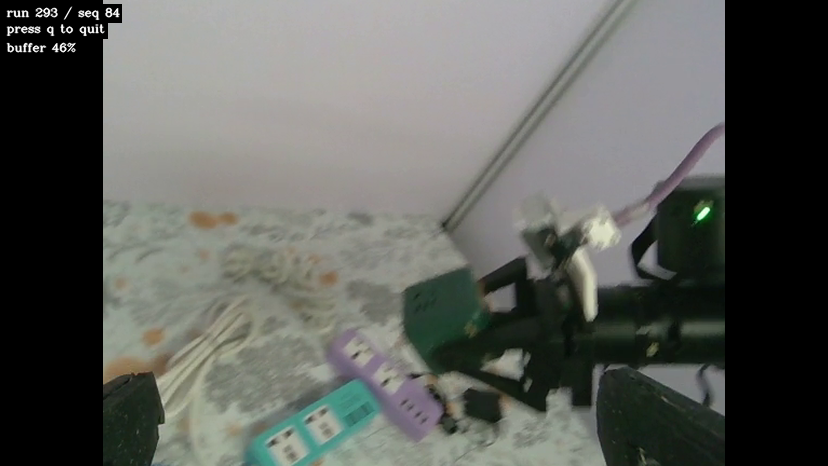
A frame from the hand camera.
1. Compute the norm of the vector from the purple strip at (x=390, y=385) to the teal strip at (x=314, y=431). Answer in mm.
125
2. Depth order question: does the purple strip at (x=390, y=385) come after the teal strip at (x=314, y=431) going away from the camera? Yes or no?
Yes.
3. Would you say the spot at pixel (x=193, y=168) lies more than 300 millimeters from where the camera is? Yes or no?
Yes.
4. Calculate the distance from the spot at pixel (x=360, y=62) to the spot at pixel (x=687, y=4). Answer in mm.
503
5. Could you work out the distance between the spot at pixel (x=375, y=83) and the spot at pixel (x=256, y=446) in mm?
488
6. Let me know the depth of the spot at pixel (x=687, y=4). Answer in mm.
732
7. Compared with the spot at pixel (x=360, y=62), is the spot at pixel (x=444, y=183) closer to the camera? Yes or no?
No.
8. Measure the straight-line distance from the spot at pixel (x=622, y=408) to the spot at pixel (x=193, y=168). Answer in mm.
635
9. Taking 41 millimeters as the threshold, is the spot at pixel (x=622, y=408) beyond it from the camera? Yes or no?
Yes.
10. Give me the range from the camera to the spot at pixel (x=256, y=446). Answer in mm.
438
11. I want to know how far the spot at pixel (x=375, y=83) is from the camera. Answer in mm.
665
